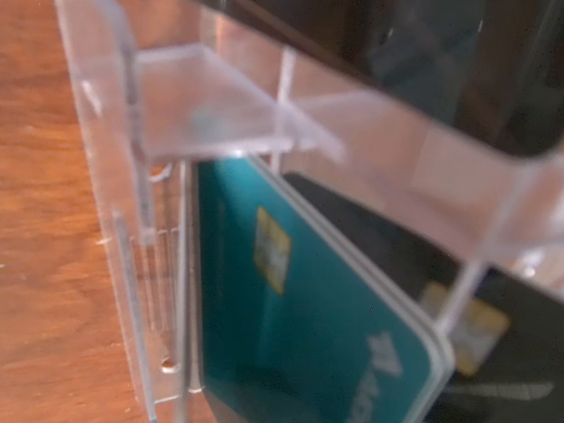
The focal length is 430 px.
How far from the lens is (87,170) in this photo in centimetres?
7.5

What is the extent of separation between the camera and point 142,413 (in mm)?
128

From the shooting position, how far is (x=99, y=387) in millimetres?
112

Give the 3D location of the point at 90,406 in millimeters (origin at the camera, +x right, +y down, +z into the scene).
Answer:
(-57, 54, 115)

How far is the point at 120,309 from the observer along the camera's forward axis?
3.88 inches

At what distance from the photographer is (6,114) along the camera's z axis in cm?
6.4

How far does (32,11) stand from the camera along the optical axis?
59 millimetres

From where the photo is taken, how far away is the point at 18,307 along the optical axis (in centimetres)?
8.6

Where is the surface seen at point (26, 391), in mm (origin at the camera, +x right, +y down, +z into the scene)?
(-68, 45, 102)

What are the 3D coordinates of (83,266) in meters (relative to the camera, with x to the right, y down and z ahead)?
(-0.044, 0.011, 0.087)

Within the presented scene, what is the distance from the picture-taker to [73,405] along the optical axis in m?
0.112

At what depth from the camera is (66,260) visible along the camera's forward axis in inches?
3.33
